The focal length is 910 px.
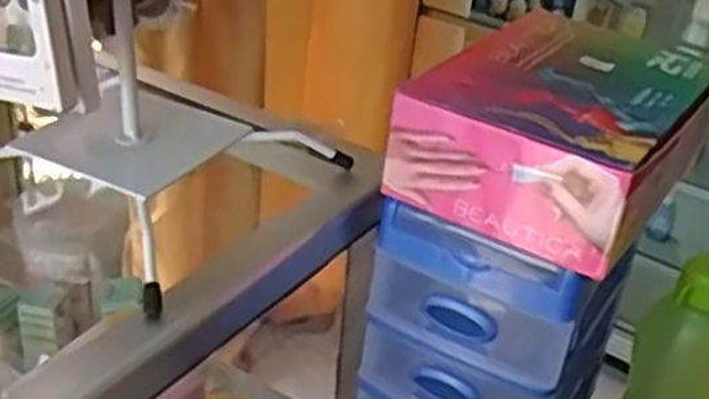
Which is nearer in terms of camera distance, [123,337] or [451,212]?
[123,337]

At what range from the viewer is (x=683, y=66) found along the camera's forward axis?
0.59m

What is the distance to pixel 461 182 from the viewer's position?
51.1 cm

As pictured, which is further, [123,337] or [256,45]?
[256,45]

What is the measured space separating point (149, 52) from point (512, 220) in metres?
0.98

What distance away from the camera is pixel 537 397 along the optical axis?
55.6 centimetres

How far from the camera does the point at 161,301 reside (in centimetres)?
46.3

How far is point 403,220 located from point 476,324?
0.08 meters

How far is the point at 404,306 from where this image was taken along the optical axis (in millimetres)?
587

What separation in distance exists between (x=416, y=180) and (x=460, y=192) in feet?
0.10

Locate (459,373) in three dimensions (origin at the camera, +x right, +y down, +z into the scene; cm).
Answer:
(6.6, 11.0, 57.5)

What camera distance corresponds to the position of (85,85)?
44.5cm

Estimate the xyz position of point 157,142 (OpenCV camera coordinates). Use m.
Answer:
(-0.119, -0.034, 0.545)

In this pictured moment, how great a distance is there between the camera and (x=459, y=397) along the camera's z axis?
1.907 feet

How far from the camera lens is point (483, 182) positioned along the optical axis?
49.9 cm

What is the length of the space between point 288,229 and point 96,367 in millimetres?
151

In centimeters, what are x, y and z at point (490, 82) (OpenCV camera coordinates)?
(8.1, -6.9, 54.1)

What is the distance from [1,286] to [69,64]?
0.34 metres

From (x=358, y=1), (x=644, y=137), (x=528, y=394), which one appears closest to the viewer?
(x=644, y=137)

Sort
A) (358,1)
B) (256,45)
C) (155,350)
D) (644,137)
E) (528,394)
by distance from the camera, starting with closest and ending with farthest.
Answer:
(155,350), (644,137), (528,394), (256,45), (358,1)

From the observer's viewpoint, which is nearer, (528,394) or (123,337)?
(123,337)

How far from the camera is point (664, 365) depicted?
640mm

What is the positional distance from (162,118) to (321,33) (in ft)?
3.73
